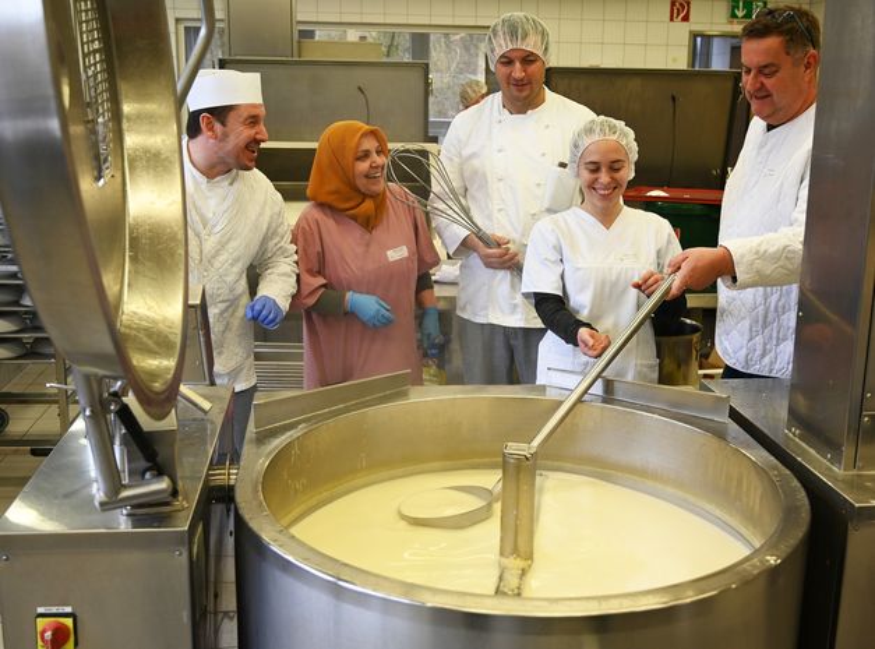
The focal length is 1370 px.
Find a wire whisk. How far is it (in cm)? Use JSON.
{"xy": [434, 187], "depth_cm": 438.1}
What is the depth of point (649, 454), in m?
2.880
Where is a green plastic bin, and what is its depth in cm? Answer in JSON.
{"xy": [691, 222], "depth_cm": 497.5}
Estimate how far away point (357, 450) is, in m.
2.886
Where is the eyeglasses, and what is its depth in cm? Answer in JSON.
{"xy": [782, 18], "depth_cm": 338.2}
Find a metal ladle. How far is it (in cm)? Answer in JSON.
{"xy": [482, 498], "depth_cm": 284.3}
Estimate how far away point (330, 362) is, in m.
4.009
